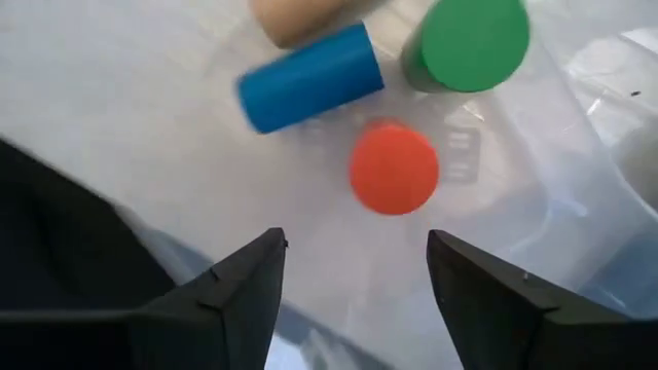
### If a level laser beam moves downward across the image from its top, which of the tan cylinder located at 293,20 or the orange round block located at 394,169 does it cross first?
the tan cylinder

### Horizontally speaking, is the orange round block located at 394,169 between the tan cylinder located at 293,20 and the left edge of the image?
no

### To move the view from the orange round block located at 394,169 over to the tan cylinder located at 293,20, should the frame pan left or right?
left

